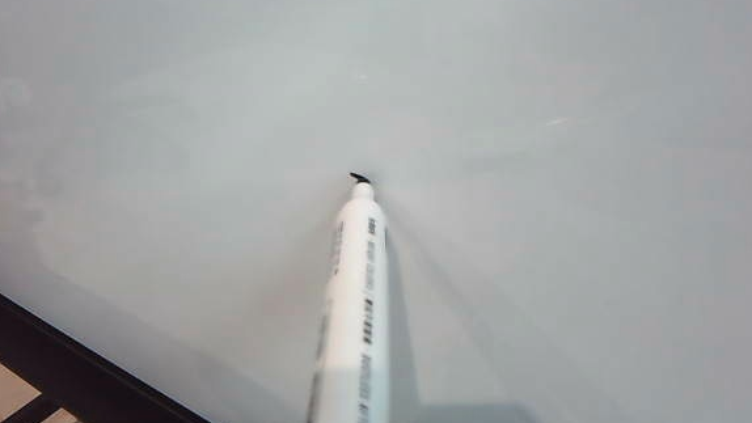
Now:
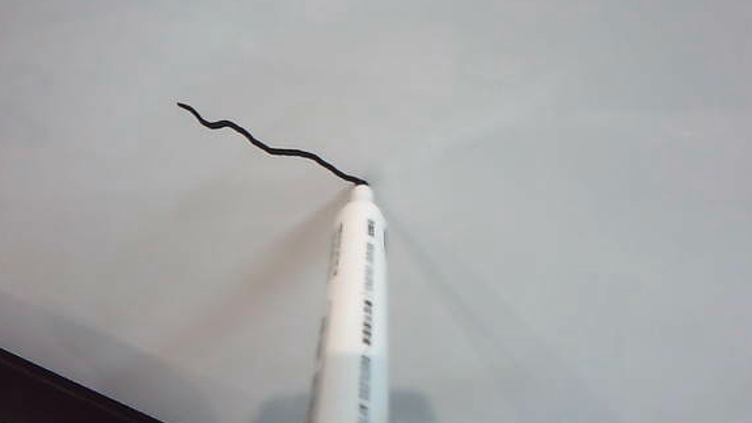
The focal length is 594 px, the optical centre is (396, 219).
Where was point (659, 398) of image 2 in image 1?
out of view
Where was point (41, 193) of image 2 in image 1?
[198, 238]
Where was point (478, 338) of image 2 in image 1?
out of view
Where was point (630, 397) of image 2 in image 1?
out of view
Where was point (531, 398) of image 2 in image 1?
out of view
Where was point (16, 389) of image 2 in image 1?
out of view
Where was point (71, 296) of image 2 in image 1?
[220, 338]
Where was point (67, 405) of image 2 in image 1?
out of view
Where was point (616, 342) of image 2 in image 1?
out of view
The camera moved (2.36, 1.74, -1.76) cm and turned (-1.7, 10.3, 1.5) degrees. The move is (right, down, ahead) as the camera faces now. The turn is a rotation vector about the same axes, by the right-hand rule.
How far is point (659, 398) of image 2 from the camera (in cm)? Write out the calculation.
Same point in image 1: out of view, so can't triangulate
Depth ≈ 19.9 cm
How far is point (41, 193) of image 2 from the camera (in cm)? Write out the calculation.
Same point in image 1: (198, 238)
Lens distortion: small
Without the rotation = (198, 238) rotated by (1.7, -10.3, -1.5) degrees = (71, 228)
Shift in y = 228 − 193 = 35 px
Pixels from centre = 228 − 219 = 9 px
Depth = (focal length × move down − pixels from centre × move ahead) ÷ shift = (594 × 1.74 − 9 × (-1.76)) ÷ 35 = (1033.56 − (-15.84)) ÷ 35 = 1049.4 ÷ 35 = 30.0 cm
